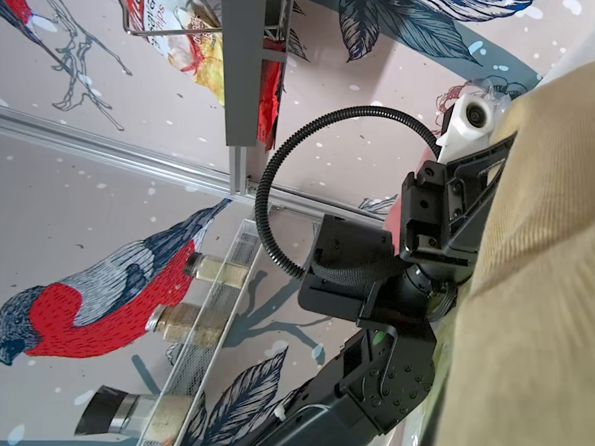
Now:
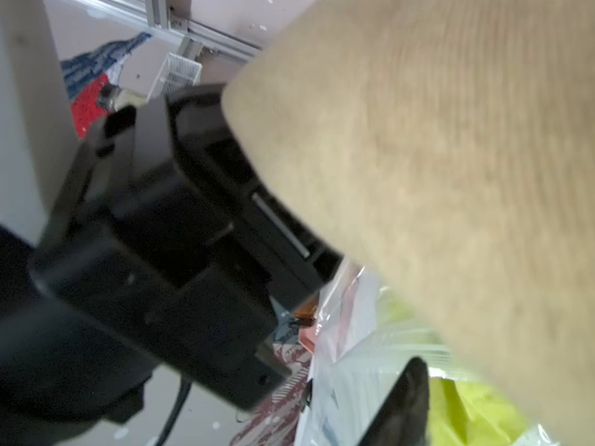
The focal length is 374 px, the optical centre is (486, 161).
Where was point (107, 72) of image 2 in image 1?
[194, 237]
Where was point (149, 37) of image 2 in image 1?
[229, 202]
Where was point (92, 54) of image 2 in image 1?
[184, 223]
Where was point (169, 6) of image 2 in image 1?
[248, 176]
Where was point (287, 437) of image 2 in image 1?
out of view
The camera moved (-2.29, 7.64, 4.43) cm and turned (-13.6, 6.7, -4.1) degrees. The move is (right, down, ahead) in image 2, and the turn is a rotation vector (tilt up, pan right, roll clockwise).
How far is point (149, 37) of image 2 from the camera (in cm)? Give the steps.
Same point in image 1: (229, 202)
Lens distortion: small, but non-square pixels can throw off triangulation
Estimated depth ~ 75.6 cm
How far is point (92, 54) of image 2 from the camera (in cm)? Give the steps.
Same point in image 1: (184, 223)
Lens distortion: small, but non-square pixels can throw off triangulation
Estimated depth ~ 70.0 cm
